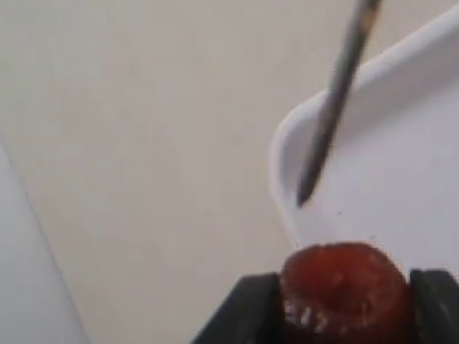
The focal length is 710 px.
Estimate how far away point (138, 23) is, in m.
0.328
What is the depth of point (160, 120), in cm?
33.3
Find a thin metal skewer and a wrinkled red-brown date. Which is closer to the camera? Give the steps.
Thin metal skewer: at (367, 10), depth ~ 24.2 cm
Wrinkled red-brown date: at (347, 298), depth ~ 10.6 cm
Depths: 10.6 < 24.2
Closer: wrinkled red-brown date
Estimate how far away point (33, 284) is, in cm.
42.8
